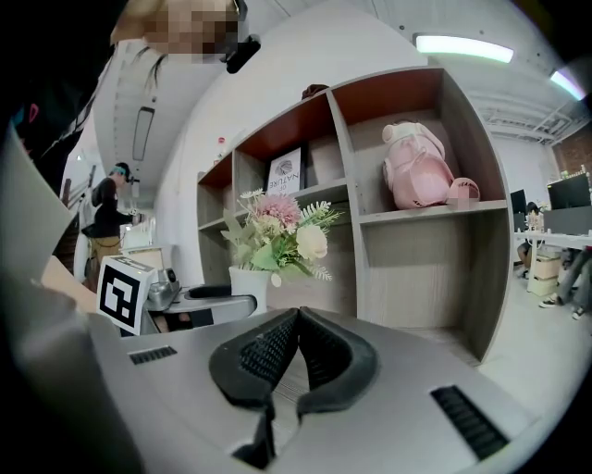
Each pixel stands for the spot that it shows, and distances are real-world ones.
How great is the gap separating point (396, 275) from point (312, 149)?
0.411 meters

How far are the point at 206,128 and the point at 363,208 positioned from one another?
122.0 centimetres

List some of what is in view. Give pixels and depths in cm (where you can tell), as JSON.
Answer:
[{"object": "flowers", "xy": [278, 232]}, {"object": "pink plush toy", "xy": [416, 168], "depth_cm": 15.1}]

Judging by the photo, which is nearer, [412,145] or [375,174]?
[412,145]

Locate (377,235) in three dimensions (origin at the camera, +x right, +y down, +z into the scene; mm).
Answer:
(186, 0, 298)

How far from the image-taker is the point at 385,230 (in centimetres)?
28.9

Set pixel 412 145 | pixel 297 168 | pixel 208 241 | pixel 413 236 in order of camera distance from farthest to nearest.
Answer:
pixel 208 241 → pixel 297 168 → pixel 413 236 → pixel 412 145

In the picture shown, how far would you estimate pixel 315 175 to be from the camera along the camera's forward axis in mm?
382

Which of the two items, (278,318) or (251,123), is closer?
(278,318)

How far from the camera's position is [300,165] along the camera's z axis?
0.374m

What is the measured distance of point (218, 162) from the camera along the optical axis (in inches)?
16.82

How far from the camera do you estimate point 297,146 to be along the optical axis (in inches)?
15.48

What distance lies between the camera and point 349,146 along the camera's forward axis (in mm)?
238

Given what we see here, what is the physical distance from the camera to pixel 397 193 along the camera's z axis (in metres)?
0.202

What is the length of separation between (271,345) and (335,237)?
31.4cm

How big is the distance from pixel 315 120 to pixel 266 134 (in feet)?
0.456

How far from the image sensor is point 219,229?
0.565 meters

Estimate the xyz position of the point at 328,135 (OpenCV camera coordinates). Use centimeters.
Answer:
(9.2, -29.2, 35.2)
